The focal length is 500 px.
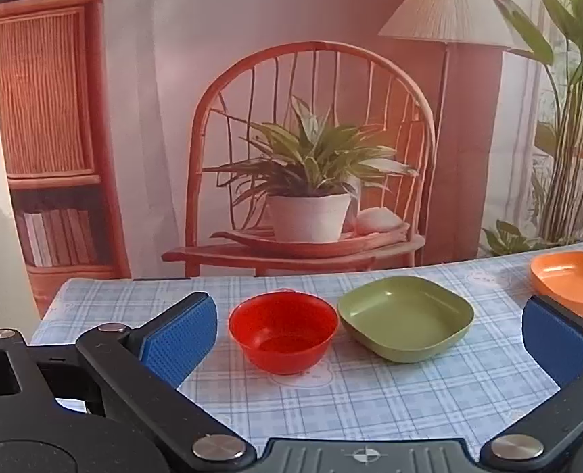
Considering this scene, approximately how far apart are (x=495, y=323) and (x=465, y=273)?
0.130m

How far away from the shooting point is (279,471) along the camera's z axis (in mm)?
59

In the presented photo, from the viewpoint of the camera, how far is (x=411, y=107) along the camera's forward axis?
0.790 meters

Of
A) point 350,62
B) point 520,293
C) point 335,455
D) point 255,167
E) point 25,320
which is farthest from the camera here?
point 25,320

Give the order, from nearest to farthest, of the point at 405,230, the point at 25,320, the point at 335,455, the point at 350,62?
the point at 335,455, the point at 350,62, the point at 405,230, the point at 25,320

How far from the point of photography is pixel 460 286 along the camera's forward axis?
69.9 centimetres

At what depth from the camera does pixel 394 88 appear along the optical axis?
30.40 inches

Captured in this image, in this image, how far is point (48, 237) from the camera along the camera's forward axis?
0.840 m

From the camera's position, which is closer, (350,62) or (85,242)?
(350,62)

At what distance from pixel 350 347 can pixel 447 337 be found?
0.118 meters

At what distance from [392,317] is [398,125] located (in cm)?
34.2

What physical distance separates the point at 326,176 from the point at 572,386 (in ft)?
2.529

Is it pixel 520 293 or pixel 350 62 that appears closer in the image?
pixel 520 293

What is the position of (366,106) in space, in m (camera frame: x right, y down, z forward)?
(0.118, -0.209, 0.783)

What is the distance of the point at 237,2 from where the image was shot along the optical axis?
69.0 cm

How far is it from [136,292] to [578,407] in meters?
0.693

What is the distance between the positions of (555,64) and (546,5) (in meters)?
0.112

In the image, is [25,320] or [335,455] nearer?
[335,455]

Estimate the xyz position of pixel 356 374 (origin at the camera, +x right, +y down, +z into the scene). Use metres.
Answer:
(0.069, 0.156, 0.548)

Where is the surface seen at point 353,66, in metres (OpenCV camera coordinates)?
(0.093, -0.265, 0.749)

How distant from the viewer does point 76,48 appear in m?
0.696

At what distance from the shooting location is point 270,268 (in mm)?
895

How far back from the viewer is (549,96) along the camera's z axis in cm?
80.1
